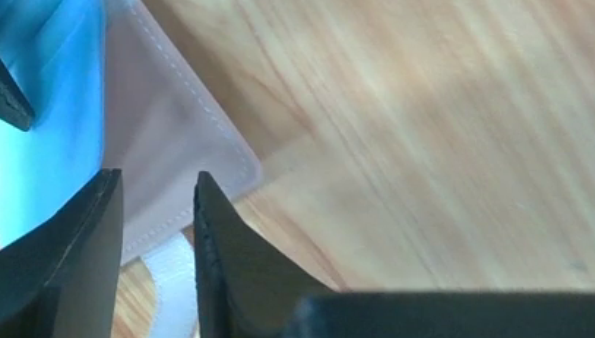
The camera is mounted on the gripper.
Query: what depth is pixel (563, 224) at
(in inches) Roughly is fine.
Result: 7 inches.
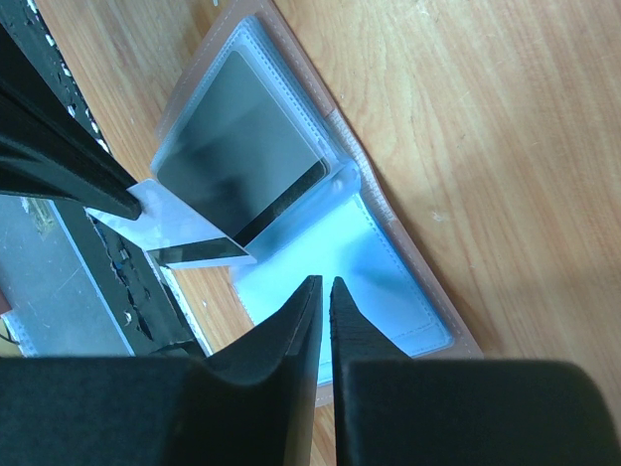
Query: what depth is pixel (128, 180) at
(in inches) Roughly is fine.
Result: 7 inches.
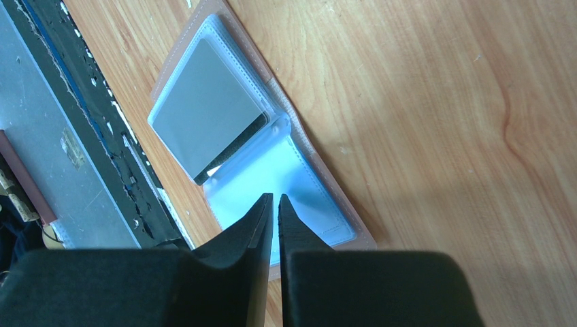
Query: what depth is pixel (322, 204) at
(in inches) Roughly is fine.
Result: 6 inches.
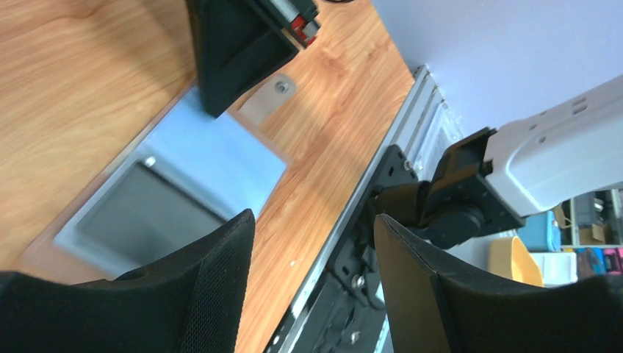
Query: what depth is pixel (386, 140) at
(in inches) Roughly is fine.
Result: 16 inches.
